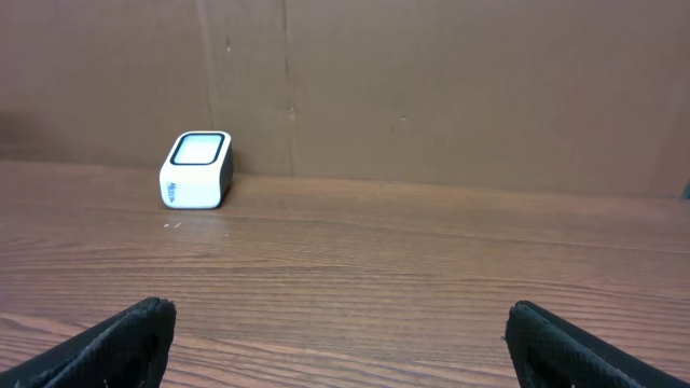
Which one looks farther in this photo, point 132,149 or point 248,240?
point 132,149

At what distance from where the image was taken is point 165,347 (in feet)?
0.307

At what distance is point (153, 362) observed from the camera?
0.088m

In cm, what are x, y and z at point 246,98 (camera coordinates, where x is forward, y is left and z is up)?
(60.3, 16.5, 16.2)

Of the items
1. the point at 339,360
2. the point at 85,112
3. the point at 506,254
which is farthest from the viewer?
the point at 85,112

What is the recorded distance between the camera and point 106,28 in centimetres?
58.7

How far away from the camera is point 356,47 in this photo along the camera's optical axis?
0.543 m

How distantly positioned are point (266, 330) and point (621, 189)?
0.612 m

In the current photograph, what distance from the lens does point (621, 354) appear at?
0.065 meters

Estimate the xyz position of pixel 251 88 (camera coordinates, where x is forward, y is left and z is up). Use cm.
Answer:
(59.4, 15.3, 17.7)

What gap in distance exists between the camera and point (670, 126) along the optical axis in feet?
1.732

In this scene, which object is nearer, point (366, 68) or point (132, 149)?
point (366, 68)

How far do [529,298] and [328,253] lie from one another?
0.229 metres

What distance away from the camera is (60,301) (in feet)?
1.169

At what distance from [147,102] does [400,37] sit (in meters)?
0.462

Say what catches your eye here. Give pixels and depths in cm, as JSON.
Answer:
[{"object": "brown cardboard wall", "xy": [432, 87], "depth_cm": 55.3}]

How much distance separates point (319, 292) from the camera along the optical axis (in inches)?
14.67

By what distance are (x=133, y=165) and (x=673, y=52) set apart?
91.6cm
